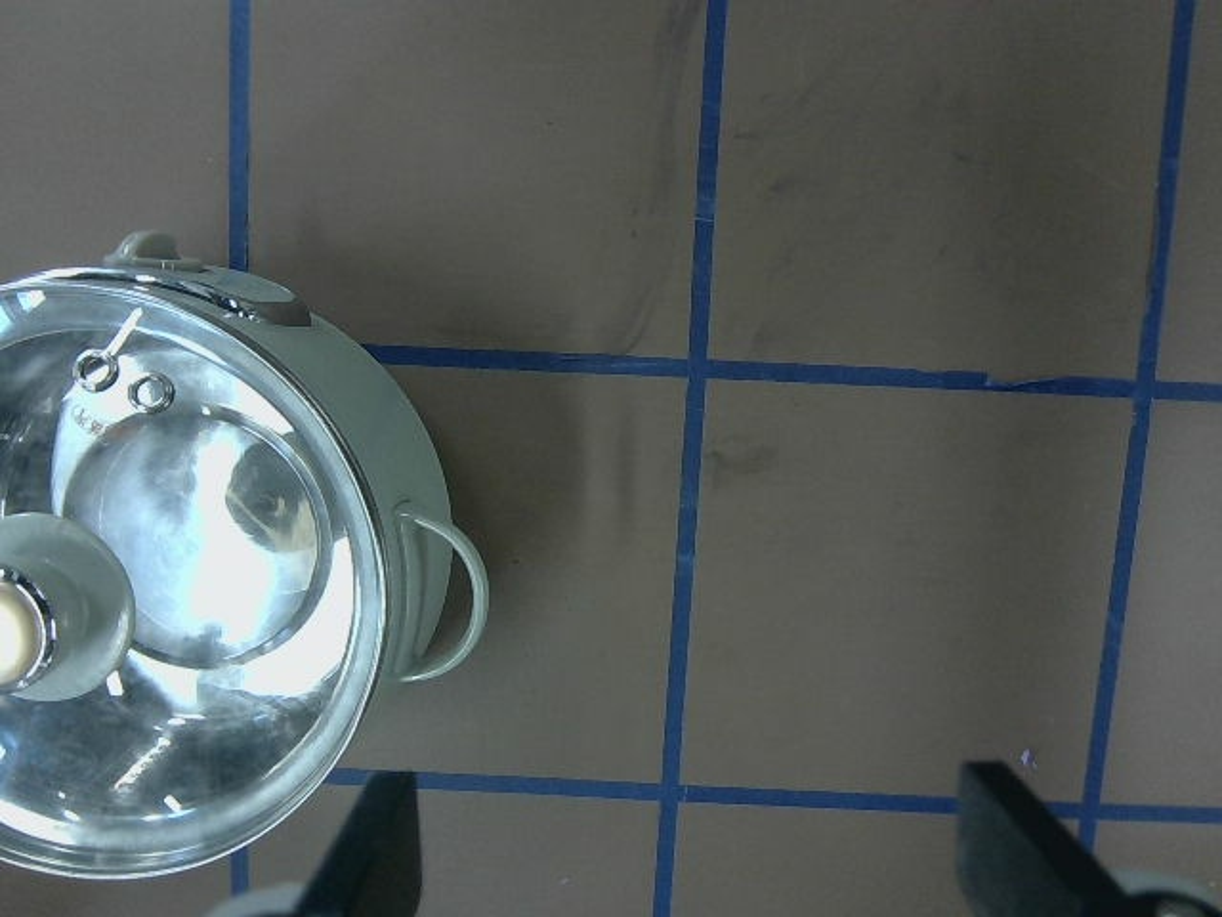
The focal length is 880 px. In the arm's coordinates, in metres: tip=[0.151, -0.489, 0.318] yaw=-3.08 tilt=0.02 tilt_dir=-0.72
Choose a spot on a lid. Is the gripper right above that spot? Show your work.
Lid: pixel (155, 430)
Going straight down, the gripper lands at: (650, 522)
Gap right in the picture ≈ -0.231 m
Gap up in the picture ≈ 0.056 m
Picture right, in the arm's axes = (cos(yaw), sin(yaw)) = (cos(-3.08), sin(-3.08)) = (-0.998, -0.062)
Picture up, in the arm's axes = (-sin(yaw), cos(yaw)) = (0.062, -0.998)
Move = gap right × picture right + gap up × picture up = -0.231 × (-0.998, -0.062) + 0.056 × (0.062, -0.998) = (0.234, -0.042) m
Goal = tip + move = (0.151, -0.489) + (0.234, -0.042) = (0.385, -0.531) m
Length of the move = √(0.234² + (-0.042)²) = 0.238 m
Lined up (within 0.02 m)? 0.238 ≥ 0.02, so no
